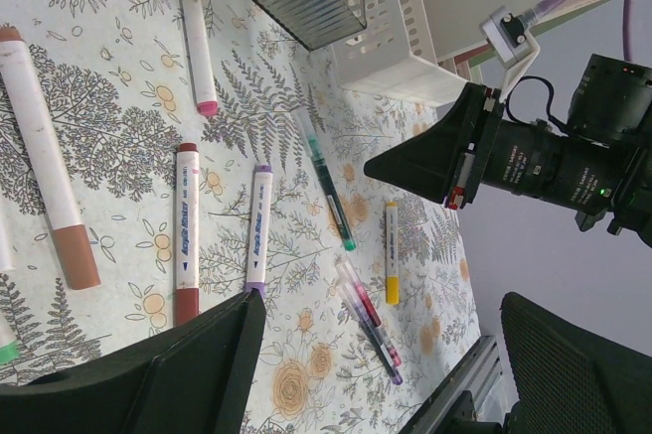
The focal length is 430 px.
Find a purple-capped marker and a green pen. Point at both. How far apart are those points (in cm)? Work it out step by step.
Purple-capped marker: pixel (261, 188), depth ≈ 32.2 cm
Green pen: pixel (300, 114), depth ≈ 39.6 cm
Offset across the image ≈ 7.9 cm
Depth offset = 39.6 − 32.2 = 7.4 cm
Straight-line distance = √(offset across the image² + depth offset²) = √(7.9² + 7.4²) = 10.8 cm
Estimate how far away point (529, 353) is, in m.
0.118
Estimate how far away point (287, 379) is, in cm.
32.2
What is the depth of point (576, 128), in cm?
33.1
